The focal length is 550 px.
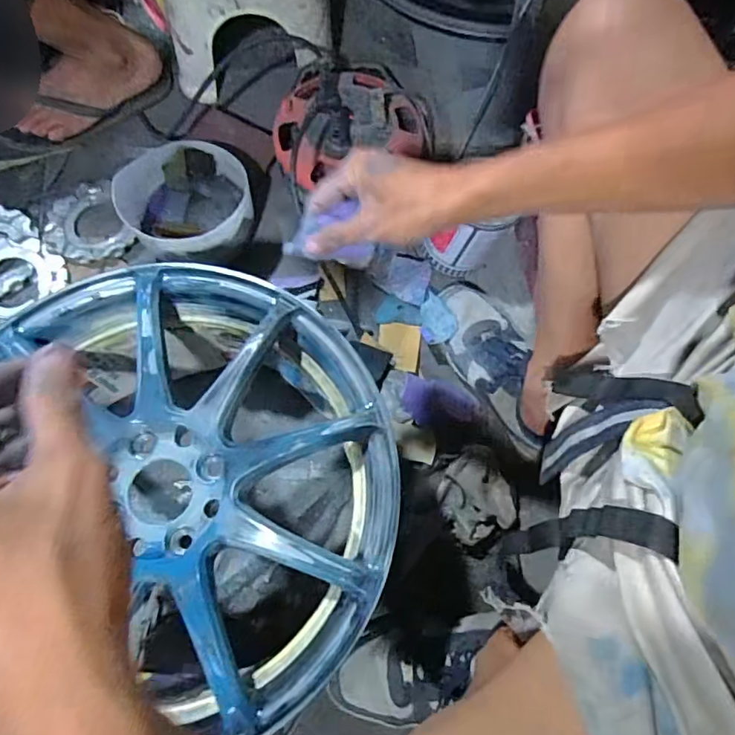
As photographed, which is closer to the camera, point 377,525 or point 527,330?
point 377,525

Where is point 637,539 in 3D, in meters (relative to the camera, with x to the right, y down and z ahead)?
(0.176, 0.112, 0.356)

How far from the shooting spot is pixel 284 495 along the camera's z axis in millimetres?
672

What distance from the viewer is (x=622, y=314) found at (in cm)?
44.0

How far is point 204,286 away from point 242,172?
0.800 feet

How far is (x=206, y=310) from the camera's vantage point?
57.0 cm

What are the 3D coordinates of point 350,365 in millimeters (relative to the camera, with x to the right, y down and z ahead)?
(-17, -2, 528)

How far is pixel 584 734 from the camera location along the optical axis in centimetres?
30.4

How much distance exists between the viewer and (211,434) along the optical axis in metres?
0.506

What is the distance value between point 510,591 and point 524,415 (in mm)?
211

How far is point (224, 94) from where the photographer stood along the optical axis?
85.1cm

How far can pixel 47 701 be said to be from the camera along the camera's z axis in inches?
5.87

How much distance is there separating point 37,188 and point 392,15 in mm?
621

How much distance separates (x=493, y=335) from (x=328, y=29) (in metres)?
0.493

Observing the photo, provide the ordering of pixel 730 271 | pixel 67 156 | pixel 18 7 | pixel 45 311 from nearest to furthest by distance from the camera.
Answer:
pixel 730 271 < pixel 45 311 < pixel 18 7 < pixel 67 156

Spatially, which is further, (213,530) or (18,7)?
(18,7)

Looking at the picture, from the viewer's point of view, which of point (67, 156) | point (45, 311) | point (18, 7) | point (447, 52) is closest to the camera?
point (45, 311)

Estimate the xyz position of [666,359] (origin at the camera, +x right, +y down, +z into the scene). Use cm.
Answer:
(23.8, -0.6, 43.6)

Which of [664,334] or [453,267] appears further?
[453,267]

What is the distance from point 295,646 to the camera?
0.473 meters

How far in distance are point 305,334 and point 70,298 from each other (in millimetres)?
231

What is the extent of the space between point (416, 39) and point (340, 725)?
993mm

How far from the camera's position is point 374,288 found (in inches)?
30.37
